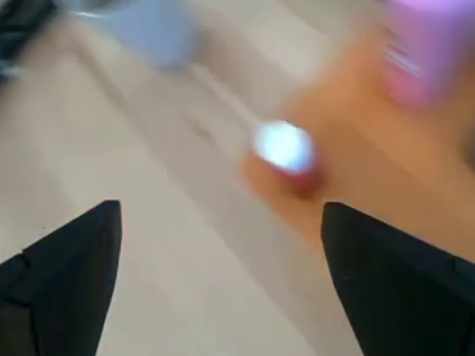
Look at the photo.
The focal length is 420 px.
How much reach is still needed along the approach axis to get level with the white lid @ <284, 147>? 5.5 in.
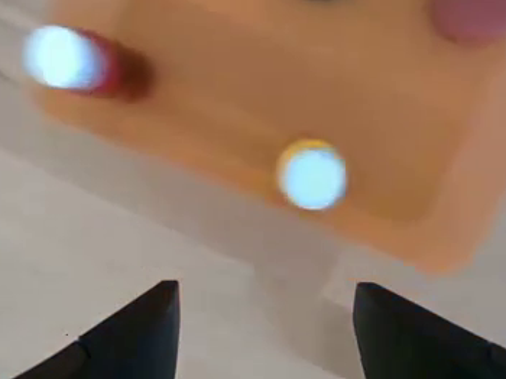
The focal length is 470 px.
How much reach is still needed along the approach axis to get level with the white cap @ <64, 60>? 5.0 in.
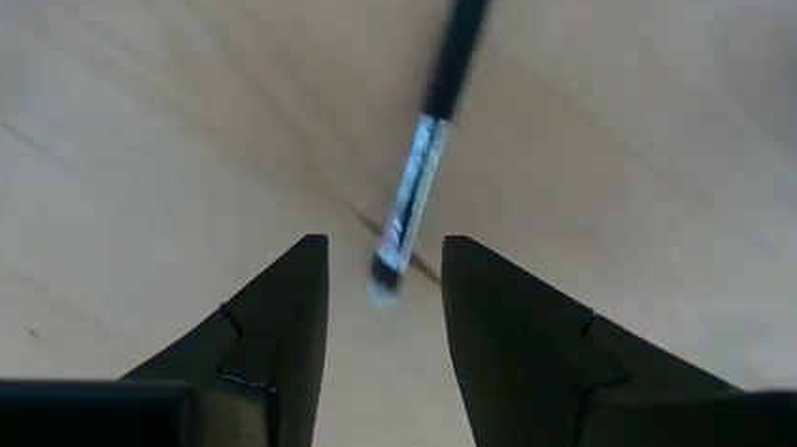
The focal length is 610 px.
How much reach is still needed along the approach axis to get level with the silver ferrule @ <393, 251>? 0.5 in.
